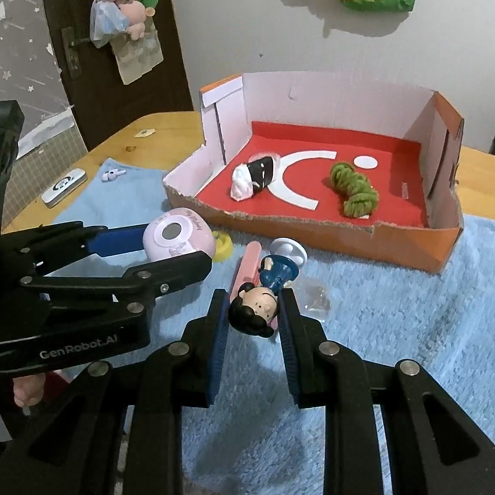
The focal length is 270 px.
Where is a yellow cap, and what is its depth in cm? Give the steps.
Location: (223, 241)
Opposite edges: (222, 231), (223, 261)
Apparent size = √((223 − 222)² + (261 − 231)²) = 30 px
Physical size ≈ 2.8 cm
Distance = focal length × physical size / apparent size = 270 × 2.8 / 30 = 25.2 cm
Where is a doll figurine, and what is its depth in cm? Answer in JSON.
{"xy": [254, 307], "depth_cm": 10.7}
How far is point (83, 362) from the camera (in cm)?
8.0
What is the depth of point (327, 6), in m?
0.870
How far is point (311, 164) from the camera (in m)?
0.335
